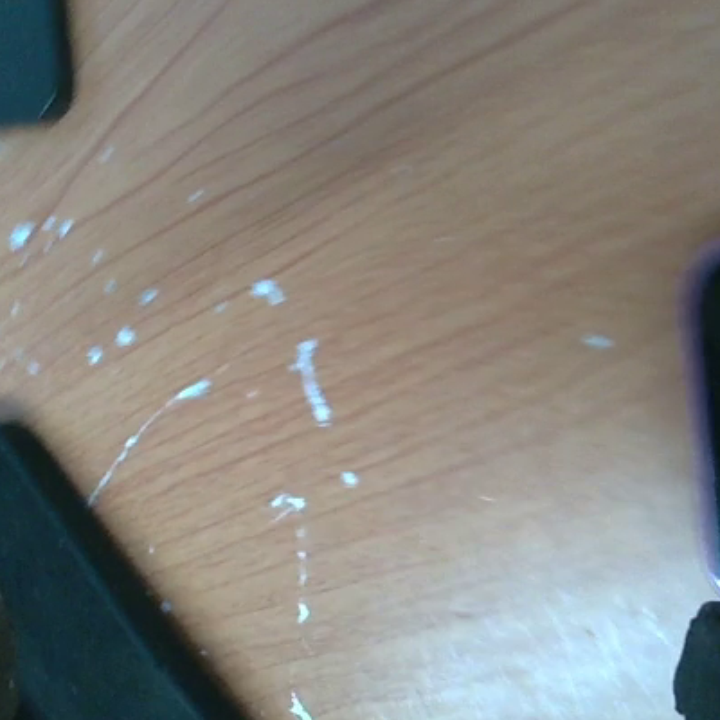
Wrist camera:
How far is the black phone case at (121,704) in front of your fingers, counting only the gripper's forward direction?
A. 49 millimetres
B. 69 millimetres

B.

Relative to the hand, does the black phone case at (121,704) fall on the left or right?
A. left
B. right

A.

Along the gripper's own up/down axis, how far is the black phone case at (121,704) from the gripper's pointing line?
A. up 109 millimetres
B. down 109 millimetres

B.

